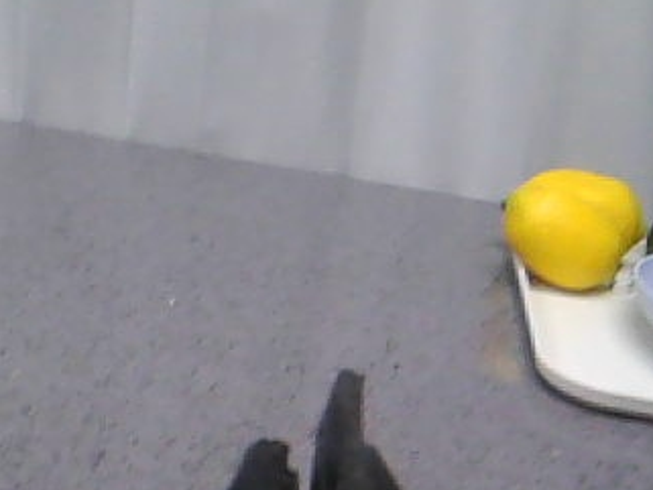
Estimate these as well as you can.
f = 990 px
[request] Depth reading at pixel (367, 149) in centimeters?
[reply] 81.5
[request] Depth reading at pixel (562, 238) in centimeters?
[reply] 59.2
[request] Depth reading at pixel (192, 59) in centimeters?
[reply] 79.1
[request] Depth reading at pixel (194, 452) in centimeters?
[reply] 38.1
